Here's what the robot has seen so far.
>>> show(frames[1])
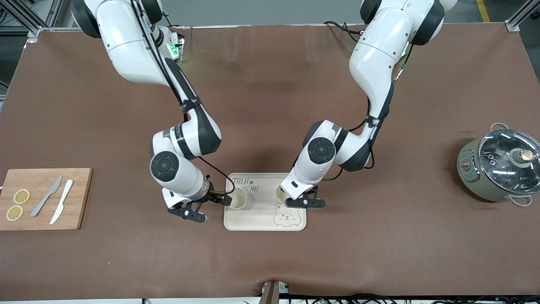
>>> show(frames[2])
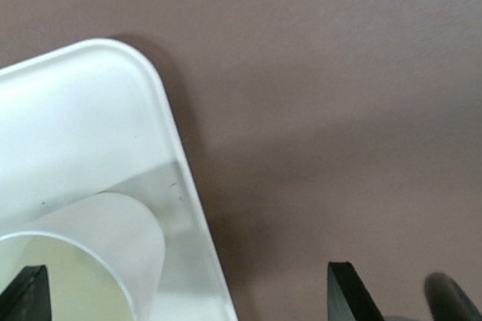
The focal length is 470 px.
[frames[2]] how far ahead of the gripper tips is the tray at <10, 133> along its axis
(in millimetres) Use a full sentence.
Ignoring sideways offset, the tray at <10, 133> is ahead of the fingertips along the approach axis by 98 millimetres.

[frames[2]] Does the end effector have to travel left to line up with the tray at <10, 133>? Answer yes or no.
yes

